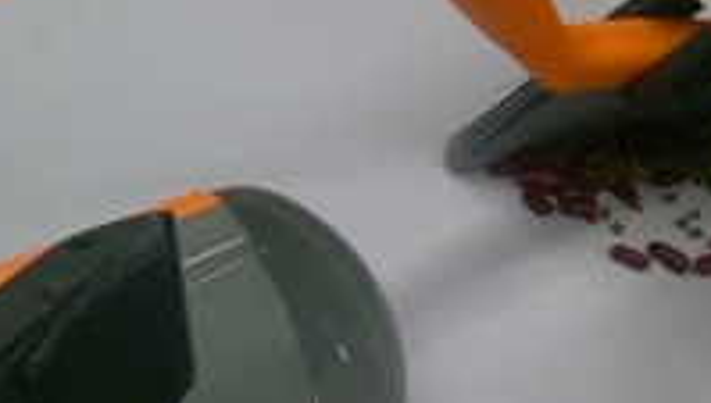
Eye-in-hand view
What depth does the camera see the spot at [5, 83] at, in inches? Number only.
13.3
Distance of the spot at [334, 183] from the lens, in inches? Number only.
11.7
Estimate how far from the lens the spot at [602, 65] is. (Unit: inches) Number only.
10.1
